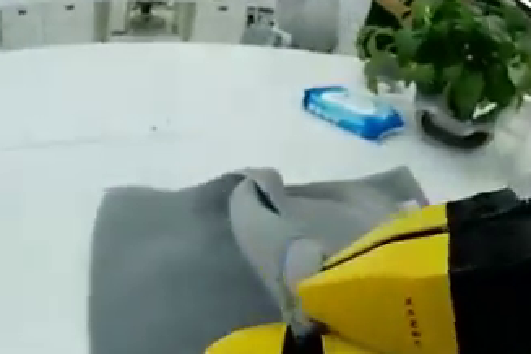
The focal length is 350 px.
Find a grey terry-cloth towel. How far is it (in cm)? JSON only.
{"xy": [197, 263], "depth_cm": 27.2}
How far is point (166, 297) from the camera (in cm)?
23.7
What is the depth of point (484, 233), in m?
0.070
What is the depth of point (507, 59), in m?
0.485
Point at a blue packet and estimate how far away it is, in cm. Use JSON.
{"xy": [359, 114], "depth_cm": 58.0}
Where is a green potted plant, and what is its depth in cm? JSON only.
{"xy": [471, 54], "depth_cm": 51.6}
